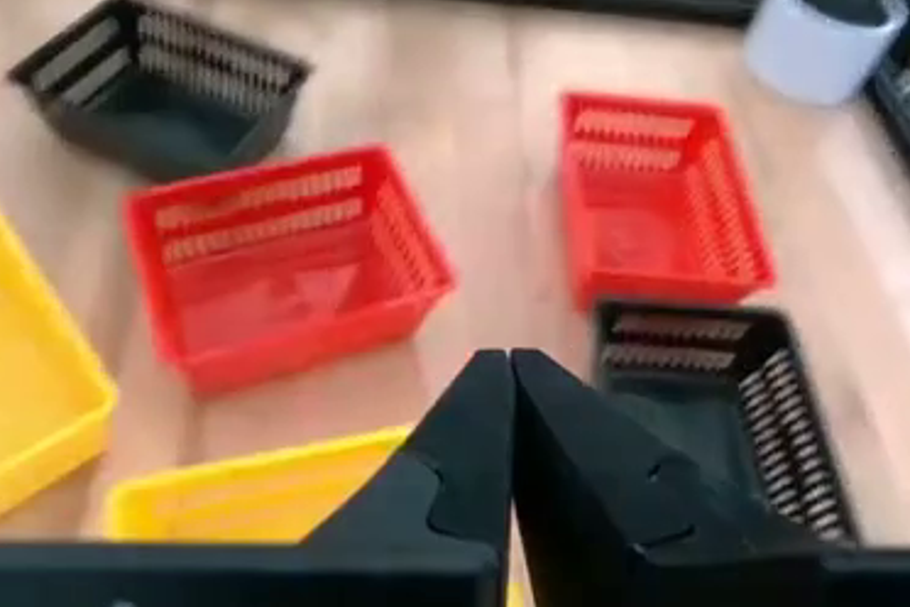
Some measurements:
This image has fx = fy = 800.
[INFO] fingertip approach offset of the red basket at (287, 253) (cm): 34.4
[INFO] the red basket at (287, 253) side relative to gripper (left/right): left
